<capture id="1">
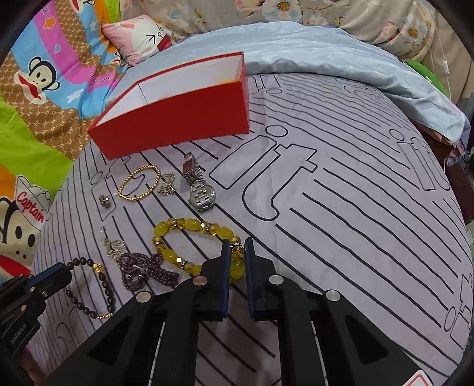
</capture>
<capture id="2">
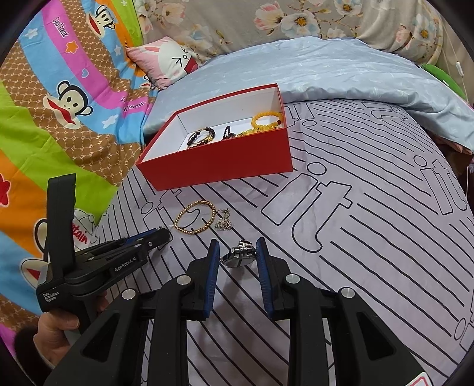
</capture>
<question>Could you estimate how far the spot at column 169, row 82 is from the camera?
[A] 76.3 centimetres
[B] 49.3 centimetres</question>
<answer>A</answer>
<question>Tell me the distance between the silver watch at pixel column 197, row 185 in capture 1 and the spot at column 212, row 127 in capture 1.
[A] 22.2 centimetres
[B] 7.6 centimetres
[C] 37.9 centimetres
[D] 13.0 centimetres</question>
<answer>B</answer>
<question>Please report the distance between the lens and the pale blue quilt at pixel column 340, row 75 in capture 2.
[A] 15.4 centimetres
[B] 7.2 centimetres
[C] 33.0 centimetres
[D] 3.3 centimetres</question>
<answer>C</answer>
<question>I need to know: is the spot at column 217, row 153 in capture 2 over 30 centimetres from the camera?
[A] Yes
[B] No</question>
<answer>B</answer>
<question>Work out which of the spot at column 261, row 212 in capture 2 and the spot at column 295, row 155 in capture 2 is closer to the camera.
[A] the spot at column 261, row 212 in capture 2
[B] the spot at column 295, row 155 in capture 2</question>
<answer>A</answer>
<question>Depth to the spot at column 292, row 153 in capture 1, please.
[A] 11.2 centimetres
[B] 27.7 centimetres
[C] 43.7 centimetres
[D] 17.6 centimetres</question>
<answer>D</answer>
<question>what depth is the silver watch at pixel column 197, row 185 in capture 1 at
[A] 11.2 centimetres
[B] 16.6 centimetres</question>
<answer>B</answer>
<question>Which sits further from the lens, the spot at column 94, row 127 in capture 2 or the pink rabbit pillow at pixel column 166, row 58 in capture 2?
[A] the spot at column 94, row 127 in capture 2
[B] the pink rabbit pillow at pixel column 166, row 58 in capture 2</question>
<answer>B</answer>
